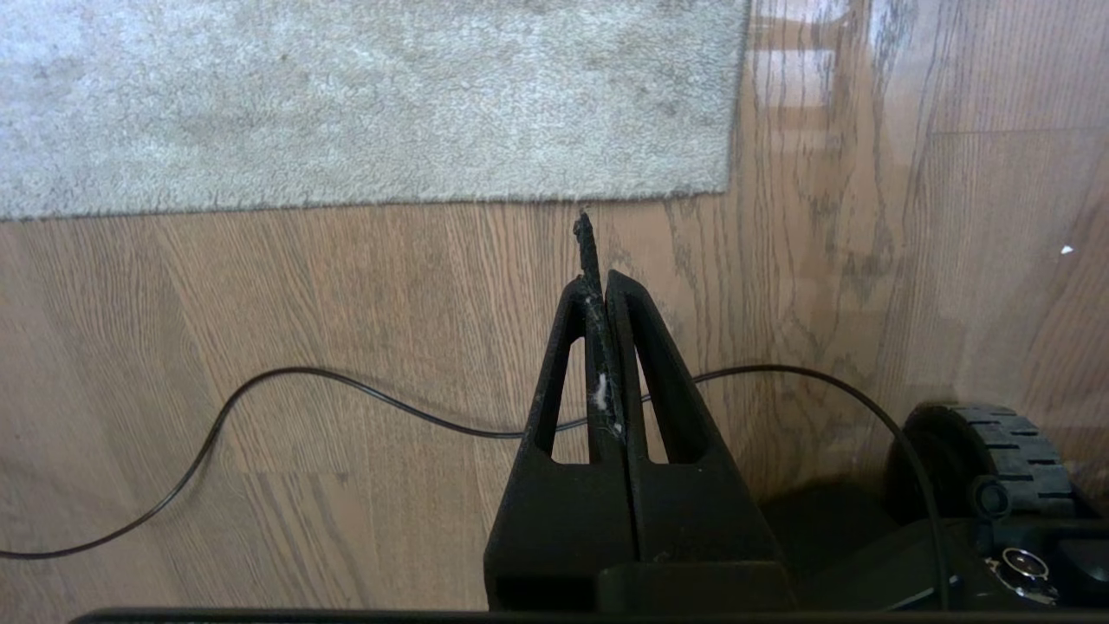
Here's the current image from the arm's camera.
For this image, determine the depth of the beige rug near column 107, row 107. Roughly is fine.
44 cm
